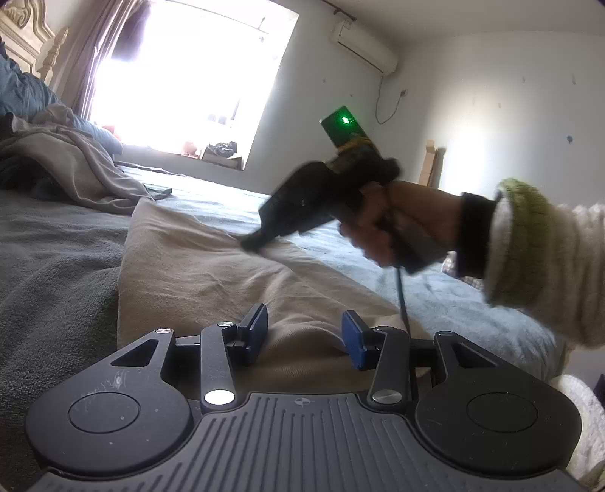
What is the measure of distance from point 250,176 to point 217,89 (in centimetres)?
104.8

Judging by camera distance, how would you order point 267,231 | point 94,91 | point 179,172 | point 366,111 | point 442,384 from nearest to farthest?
point 442,384 → point 267,231 → point 94,91 → point 179,172 → point 366,111

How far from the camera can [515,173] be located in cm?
147.1

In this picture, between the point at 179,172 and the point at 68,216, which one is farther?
the point at 179,172

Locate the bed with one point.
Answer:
(53, 272)

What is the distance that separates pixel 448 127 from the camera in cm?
193.4

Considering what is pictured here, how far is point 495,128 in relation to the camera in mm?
1580

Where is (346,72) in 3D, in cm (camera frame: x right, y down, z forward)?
(41.3, -168.6, 231.3)

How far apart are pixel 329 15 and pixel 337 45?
35.5 centimetres

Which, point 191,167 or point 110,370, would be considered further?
point 191,167

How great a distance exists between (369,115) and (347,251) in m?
2.467

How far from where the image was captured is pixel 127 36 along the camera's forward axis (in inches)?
54.29

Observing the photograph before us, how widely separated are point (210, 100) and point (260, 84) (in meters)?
0.546

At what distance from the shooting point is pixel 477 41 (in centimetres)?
159.3

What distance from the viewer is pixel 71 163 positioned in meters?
0.353

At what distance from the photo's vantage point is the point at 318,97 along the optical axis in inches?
89.70

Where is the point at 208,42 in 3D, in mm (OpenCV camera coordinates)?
(-893, -1958, 2056)

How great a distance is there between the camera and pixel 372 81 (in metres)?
2.479
